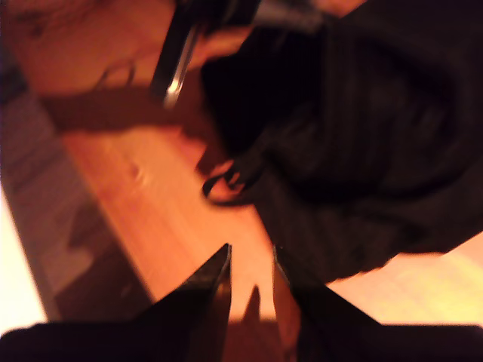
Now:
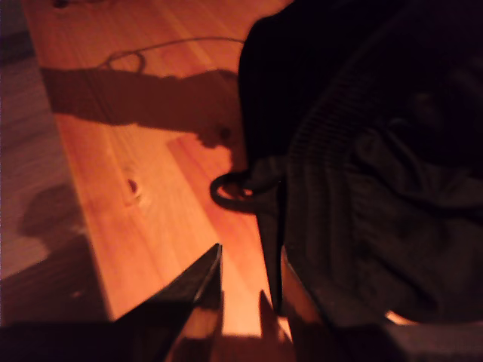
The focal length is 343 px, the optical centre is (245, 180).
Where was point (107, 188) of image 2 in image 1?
[114, 177]
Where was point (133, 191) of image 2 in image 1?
[137, 175]
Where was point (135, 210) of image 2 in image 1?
[142, 190]
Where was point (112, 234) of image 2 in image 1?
[126, 214]
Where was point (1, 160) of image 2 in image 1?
[28, 187]
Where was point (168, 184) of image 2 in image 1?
[166, 162]
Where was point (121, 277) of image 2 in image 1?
[140, 246]
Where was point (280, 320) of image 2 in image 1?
hidden
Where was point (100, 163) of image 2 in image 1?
[104, 158]
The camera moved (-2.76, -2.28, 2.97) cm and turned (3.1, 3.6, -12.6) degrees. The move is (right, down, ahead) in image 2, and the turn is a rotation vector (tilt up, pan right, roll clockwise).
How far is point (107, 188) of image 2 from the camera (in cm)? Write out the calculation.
In image 1: (114, 177)
Lens distortion: small
Without the rotation = (114, 177) rotated by (-3.1, -3.6, 12.6) degrees = (91, 164)
Shift in y = 164 − 188 = -24 px
Pixels from centre = 164 − 180 = -16 px
Depth = (focal length × move down − pixels from centre × move ahead) ÷ shift = (343 × (-2.28) − (-16) × 2.97) ÷ (-24) = (-782.04 − (-47.52)) ÷ (-24) = -734.52 ÷ (-24) = 30.6 cm
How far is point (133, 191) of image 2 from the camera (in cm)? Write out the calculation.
In image 1: (137, 175)
Lens distortion: small
Without the rotation = (137, 175) rotated by (-3.1, -3.6, 12.6) degrees = (115, 167)
Shift in y = 167 − 191 = -24 px
Pixels from centre = 167 − 180 = -13 px
Depth = (focal length × move down − pixels from centre × move ahead) ÷ shift = (343 × (-2.28) − (-13) × 2.97) ÷ (-24) = (-782.04 − (-38.61)) ÷ (-24) = -743.43 ÷ (-24) = 31.0 cm
